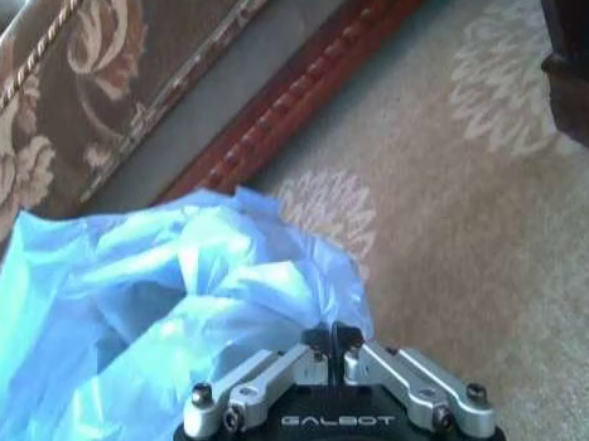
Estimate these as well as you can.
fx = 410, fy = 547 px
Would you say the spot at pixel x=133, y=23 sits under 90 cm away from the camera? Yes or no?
Yes
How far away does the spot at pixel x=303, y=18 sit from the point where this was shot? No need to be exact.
About 72 cm
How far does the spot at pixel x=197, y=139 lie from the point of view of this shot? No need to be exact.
About 76 cm
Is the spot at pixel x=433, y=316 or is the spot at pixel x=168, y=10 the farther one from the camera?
The spot at pixel x=168, y=10
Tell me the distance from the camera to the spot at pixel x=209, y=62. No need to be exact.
About 64 cm
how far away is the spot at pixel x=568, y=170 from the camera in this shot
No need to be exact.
About 45 cm
